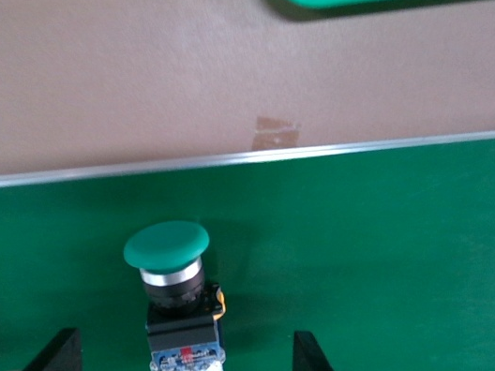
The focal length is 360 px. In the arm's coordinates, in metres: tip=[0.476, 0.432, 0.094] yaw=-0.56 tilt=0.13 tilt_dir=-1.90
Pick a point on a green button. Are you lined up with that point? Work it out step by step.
Green button: pixel (175, 302)
Spot straight below the gripper: (190, 340)
Error right in the image ≈ -0.005 m
Error up in the image ≈ 0.018 m
Image right, in the arm's axes = (cos(yaw), sin(yaw)) = (cos(-0.56), sin(-0.56)) = (0.847, -0.531)
Image up, in the arm's axes = (-sin(yaw), cos(yaw)) = (0.531, 0.847)
Move = error right × image right + error up × image up = -0.005 × (0.847, -0.531) + 0.018 × (0.531, 0.847) = (0.005, 0.018) m
New position = tip + move = (0.476, 0.432) + (0.005, 0.018) = (0.481, 0.450) m
Length of the move = √(0.005² + 0.018²) = 0.019 m
Lined up (within 0.02 m)? 0.019 < 0.02, so yes
